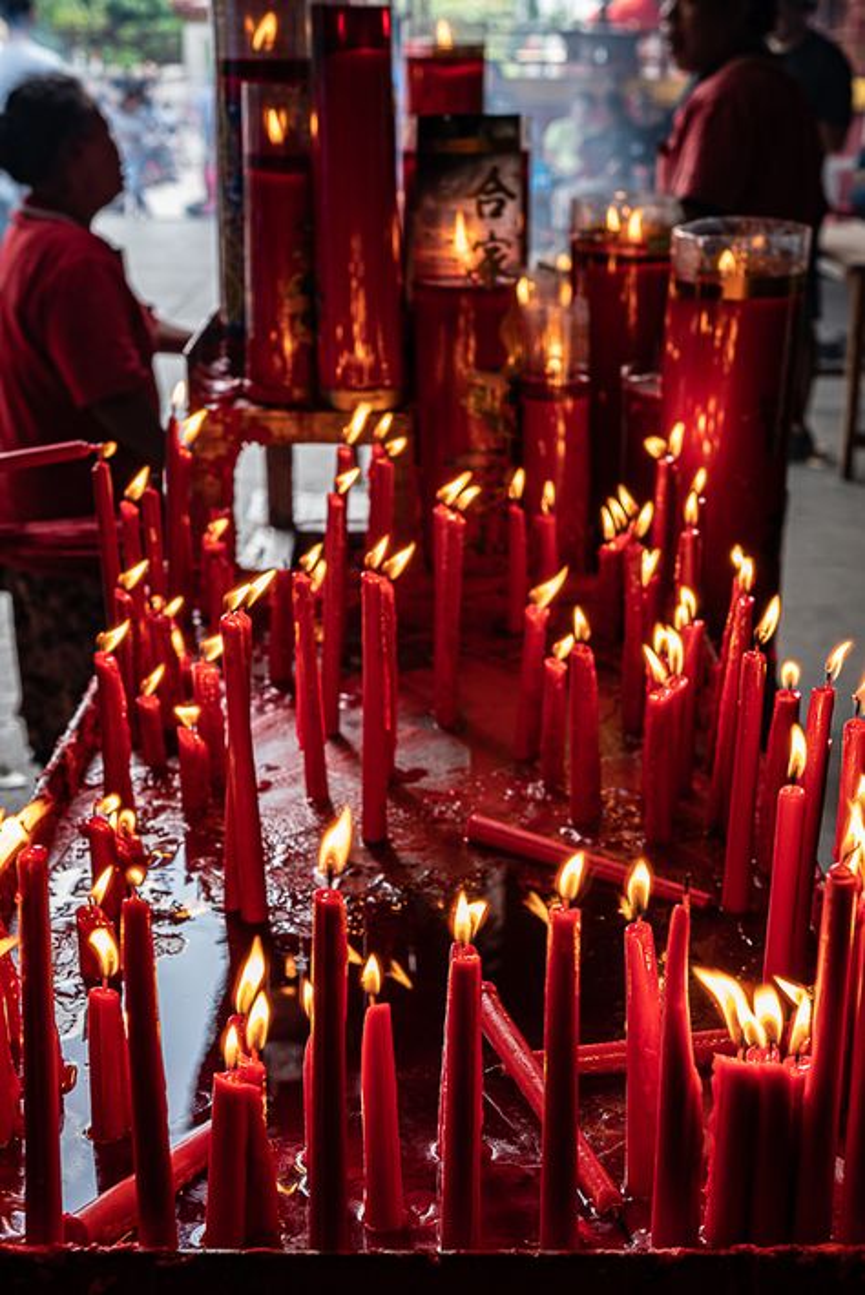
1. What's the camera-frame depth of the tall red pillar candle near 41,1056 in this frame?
1.29 m
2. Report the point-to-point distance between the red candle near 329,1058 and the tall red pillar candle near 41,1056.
0.16 m
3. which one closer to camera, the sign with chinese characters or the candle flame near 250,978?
the candle flame
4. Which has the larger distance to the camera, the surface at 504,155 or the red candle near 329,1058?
the surface at 504,155
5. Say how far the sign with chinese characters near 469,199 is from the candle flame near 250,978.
1.33 m
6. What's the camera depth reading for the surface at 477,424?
2.53 m
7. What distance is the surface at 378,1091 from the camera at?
1.37 m
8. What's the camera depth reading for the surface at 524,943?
1.79 m
